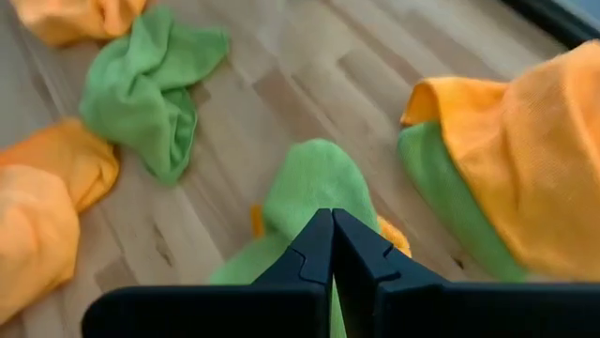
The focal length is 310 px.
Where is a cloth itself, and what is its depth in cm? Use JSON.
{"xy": [136, 107], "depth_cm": 30.9}
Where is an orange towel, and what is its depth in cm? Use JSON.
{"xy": [38, 215], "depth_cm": 30.9}
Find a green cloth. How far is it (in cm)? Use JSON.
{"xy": [434, 175], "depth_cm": 28.2}
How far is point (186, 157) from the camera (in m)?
0.337
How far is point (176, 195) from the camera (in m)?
0.340
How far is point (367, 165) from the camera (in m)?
0.313
